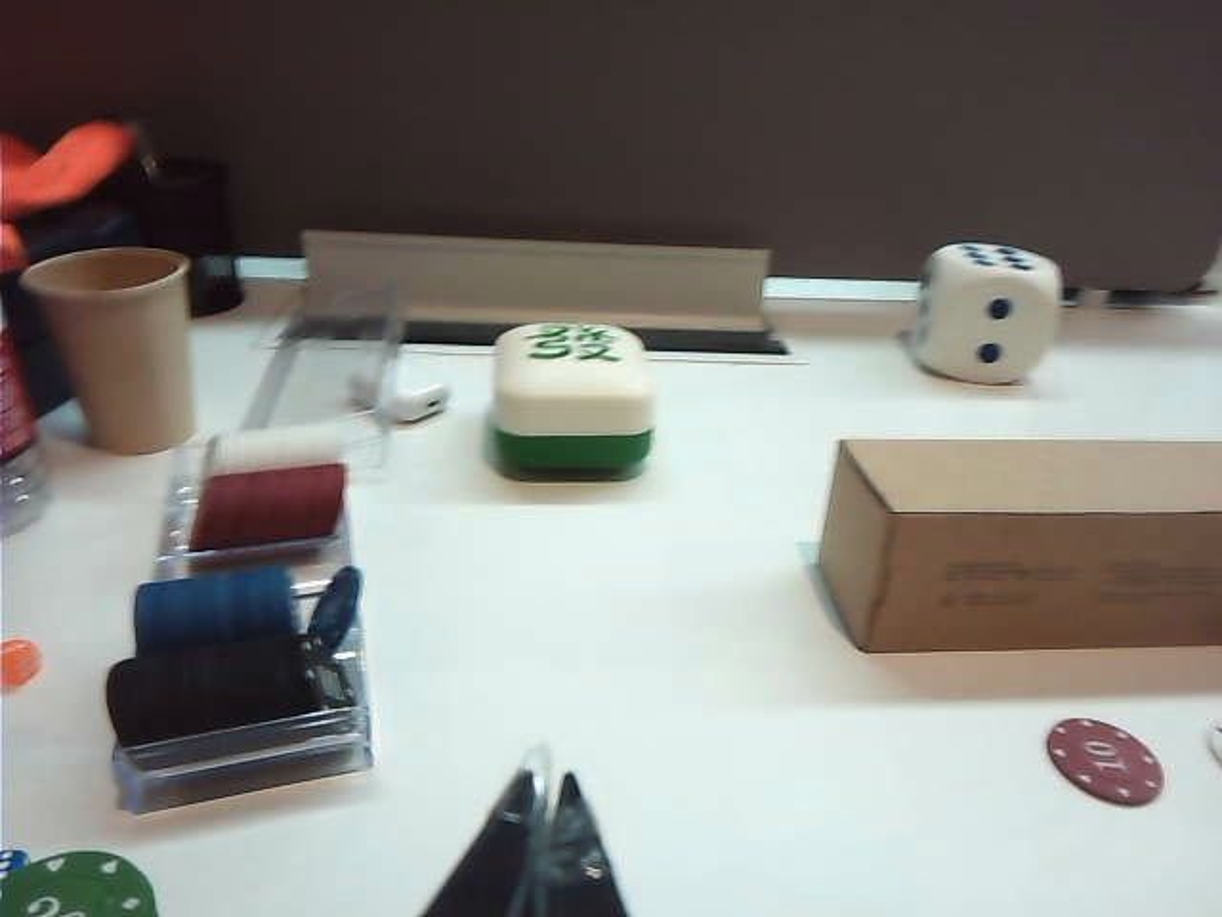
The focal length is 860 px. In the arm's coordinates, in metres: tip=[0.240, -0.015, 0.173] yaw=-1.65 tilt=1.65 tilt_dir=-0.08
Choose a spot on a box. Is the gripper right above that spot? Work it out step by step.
Box: pixel (1030, 547)
Where the gripper would land: below the image
Error right in the image ≈ 0.167 m
Error up in the image ≈ 0.226 m
Image right, in the arm's axes = (cos(yaw), sin(yaw)) = (cos(-1.65), sin(-1.65)) = (-0.079, -0.997)
Image up, in the arm's axes = (-sin(yaw), cos(yaw)) = (0.997, -0.079)
Move = error right × image right + error up × image up = 0.167 × (-0.079, -0.997) + 0.226 × (0.997, -0.079) = (0.212, -0.184) m
Target = tip + move = (0.240, -0.015) + (0.212, -0.184) = (0.452, -0.199) m
Length of the move = √(0.212² + (-0.184)²) = 0.281 m
Lined up (within 0.02 m)? 0.281 ≥ 0.02, so no
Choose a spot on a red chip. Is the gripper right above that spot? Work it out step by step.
Red chip: pixel (1106, 761)
Where the gripper would land: below the image
Error right in the image ≈ 0.181 m
Error up in the image ≈ 0.169 m
Image right, in the arm's axes = (cos(yaw), sin(yaw)) = (cos(-1.65), sin(-1.65)) = (-0.079, -0.997)
Image up, in the arm's axes = (-sin(yaw), cos(yaw)) = (0.997, -0.079)
Move = error right × image right + error up × image up = 0.181 × (-0.079, -0.997) + 0.169 × (0.997, -0.079) = (0.154, -0.194) m
Target = tip + move = (0.240, -0.015) + (0.154, -0.194) = (0.394, -0.209) m
Length of the move = √(0.154² + (-0.194)²) = 0.248 m
Lined up (within 0.02 m)? 0.248 ≥ 0.02, so no
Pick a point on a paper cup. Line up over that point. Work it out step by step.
Paper cup: pixel (115, 344)
Where the gripper would land: below the image
Error right in the image ≈ -0.243 m
Error up in the image ≈ 0.338 m
Image right, in the arm's axes = (cos(yaw), sin(yaw)) = (cos(-1.65), sin(-1.65)) = (-0.079, -0.997)
Image up, in the arm's axes = (-sin(yaw), cos(yaw)) = (0.997, -0.079)
Move = error right × image right + error up × image up = -0.243 × (-0.079, -0.997) + 0.338 × (0.997, -0.079) = (0.356, 0.216) m
Target = tip + move = (0.240, -0.015) + (0.356, 0.216) = (0.596, 0.201) m
Length of the move = √(0.356² + 0.216²) = 0.416 m
Lined up before moving (within 0.02 m)? 0.416 ≥ 0.02, so no
